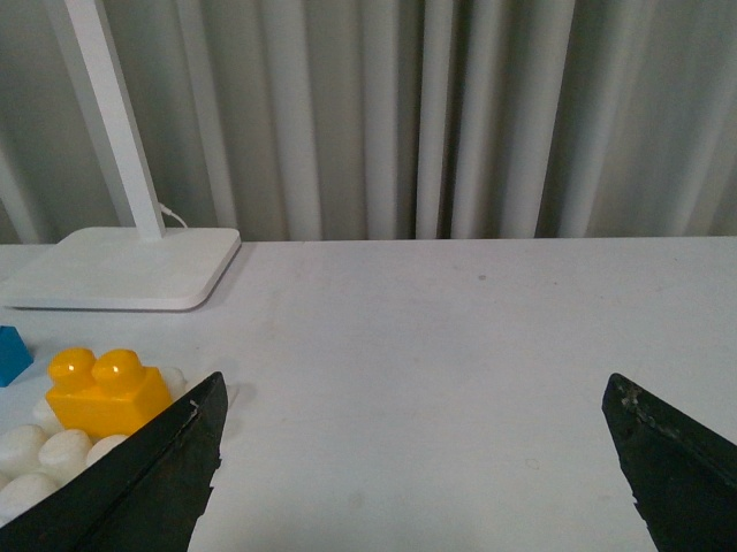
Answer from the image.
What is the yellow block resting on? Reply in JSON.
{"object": "yellow block", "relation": "on", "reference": "white rounded studs"}

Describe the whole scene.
A pale tabletop stands in front of a grey curtain, with a white stand and its flat base at the back left. At the left edge are a yellow toy block on white rounded studs and part of a blue block. Two dark gripper fingers reach in from the bottom corners, and most of the table is empty.

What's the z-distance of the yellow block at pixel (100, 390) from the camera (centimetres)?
26.5 cm

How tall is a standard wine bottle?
A standard wine bottle is about 30 cm tall.

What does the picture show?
A robot gripper's view of a mostly bare pale table, with a few toy blocks and a white stand on the left and a grey curtain behind.

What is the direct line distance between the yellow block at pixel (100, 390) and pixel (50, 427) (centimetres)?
6.1 cm

